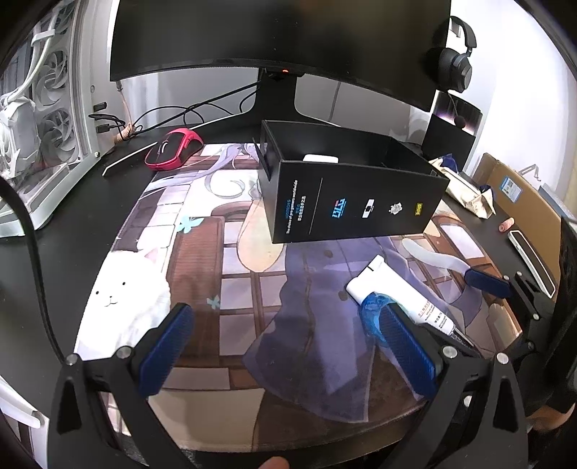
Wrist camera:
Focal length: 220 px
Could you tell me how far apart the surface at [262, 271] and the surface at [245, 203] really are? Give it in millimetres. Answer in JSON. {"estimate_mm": 88}
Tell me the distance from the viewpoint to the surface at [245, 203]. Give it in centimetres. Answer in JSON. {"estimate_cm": 22.1}
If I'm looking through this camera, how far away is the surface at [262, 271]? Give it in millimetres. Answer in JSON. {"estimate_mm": 161}
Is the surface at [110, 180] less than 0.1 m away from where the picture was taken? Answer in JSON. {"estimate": false}
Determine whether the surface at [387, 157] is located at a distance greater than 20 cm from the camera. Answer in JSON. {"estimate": true}
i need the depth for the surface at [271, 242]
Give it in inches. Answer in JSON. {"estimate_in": 7.3}
